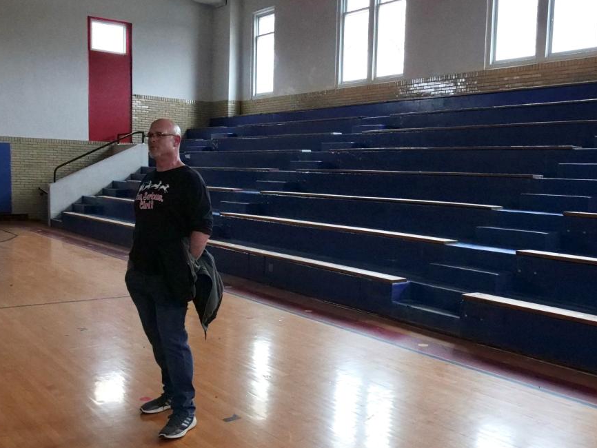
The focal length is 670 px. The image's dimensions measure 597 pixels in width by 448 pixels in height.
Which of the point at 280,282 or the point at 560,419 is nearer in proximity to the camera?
the point at 560,419

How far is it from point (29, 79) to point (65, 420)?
1058 centimetres

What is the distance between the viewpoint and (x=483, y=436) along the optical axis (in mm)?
2823

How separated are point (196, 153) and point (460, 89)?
15.4ft

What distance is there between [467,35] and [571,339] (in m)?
6.38

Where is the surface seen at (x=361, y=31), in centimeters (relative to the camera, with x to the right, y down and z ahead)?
(106, -320, 1122)

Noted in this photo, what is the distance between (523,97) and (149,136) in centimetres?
642

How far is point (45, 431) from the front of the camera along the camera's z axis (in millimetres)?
2868

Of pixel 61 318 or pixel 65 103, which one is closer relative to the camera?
pixel 61 318

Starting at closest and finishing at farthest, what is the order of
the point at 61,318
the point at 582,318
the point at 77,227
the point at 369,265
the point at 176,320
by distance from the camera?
1. the point at 176,320
2. the point at 582,318
3. the point at 61,318
4. the point at 369,265
5. the point at 77,227

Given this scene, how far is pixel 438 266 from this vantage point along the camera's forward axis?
5265 millimetres

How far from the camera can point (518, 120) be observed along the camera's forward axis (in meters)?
7.50

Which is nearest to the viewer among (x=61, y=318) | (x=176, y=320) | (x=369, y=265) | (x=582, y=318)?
(x=176, y=320)

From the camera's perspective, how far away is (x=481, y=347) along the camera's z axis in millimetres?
4272

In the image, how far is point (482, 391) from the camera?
3.42 m

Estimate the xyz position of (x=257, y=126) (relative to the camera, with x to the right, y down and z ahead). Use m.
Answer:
(-0.73, -1.74, 12.13)

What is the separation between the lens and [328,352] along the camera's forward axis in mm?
4166

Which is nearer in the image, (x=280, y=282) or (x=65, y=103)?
(x=280, y=282)

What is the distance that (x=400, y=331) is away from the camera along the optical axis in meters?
4.71

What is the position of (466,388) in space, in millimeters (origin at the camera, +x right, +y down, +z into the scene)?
(890, 872, 3476)

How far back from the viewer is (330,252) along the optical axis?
21.4 feet

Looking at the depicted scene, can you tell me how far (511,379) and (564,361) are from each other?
45 cm

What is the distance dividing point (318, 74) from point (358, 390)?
30.1 feet
